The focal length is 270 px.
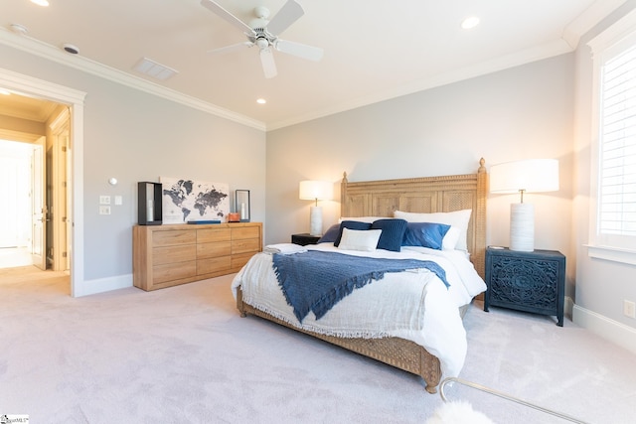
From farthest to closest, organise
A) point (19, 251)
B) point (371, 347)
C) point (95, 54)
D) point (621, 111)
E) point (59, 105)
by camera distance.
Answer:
point (19, 251) → point (59, 105) → point (95, 54) → point (621, 111) → point (371, 347)

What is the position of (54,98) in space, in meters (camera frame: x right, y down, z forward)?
(-2.97, -1.28, 3.01)

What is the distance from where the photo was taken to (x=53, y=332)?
88.6 inches

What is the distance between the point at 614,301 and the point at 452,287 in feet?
4.54

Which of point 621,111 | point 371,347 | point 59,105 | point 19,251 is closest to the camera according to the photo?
point 371,347

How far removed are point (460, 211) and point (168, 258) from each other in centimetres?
382

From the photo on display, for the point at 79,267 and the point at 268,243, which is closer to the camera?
the point at 79,267

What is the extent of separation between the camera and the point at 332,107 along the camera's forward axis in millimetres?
4480

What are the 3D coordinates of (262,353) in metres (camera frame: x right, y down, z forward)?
(-0.41, 1.04, 1.97)

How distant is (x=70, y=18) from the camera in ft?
8.02

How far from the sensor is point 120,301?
3.03m

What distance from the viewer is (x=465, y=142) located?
10.9ft

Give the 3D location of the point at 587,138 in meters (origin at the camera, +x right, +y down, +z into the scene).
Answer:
(2.48, -0.68, 2.46)

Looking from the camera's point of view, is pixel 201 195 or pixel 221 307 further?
pixel 201 195

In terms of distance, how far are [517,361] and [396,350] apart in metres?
0.93

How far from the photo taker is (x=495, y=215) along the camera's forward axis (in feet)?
10.3

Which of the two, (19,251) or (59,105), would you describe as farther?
(19,251)

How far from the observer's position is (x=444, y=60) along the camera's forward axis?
3.09 m

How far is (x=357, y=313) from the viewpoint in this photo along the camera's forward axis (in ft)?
5.97

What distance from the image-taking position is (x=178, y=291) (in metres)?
3.43

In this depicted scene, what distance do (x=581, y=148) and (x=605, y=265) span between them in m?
1.10

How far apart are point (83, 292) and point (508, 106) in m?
5.46

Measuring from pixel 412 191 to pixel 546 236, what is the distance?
150 cm
